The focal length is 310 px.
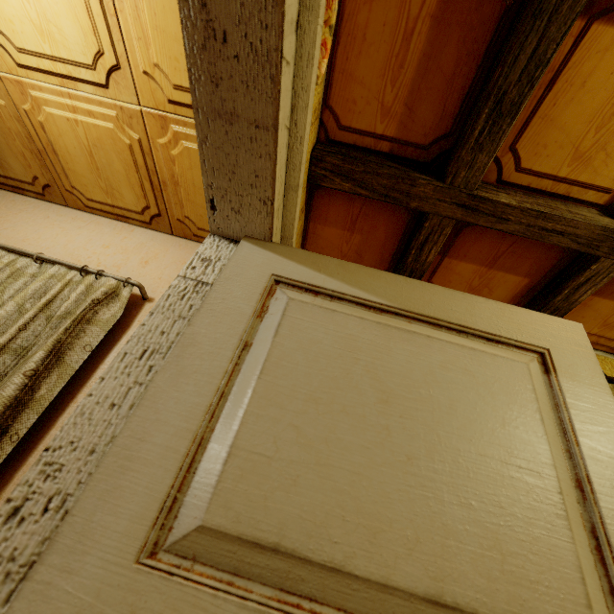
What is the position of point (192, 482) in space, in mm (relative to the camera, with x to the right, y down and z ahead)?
(-217, 331, 581)

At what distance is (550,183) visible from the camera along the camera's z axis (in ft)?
4.64

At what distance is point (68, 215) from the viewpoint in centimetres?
224

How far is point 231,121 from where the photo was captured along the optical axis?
30.1 inches

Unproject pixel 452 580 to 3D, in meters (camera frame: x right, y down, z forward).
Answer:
(0.25, 0.47, 0.52)

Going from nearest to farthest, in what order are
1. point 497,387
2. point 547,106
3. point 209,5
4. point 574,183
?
point 209,5
point 497,387
point 547,106
point 574,183

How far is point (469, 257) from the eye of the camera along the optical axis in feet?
5.89

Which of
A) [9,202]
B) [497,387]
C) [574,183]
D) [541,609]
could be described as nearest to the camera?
[541,609]

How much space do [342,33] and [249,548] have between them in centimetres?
165

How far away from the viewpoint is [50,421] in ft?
4.51

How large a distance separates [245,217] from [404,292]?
0.55 m

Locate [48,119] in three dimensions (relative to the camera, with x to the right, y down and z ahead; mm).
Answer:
(-1512, -1097, 1795)

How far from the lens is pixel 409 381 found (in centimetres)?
75

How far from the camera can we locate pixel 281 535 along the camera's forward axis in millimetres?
531

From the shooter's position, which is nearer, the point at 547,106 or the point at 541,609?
the point at 541,609

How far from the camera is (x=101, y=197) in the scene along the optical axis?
214 cm

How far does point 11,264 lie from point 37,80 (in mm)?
1007

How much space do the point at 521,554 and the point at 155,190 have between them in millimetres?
2316

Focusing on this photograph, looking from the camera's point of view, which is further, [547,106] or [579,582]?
[547,106]

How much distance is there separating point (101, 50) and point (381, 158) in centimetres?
143

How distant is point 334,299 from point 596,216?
1.39 meters

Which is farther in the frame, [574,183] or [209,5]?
[574,183]

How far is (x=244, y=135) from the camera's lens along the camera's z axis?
2.57ft
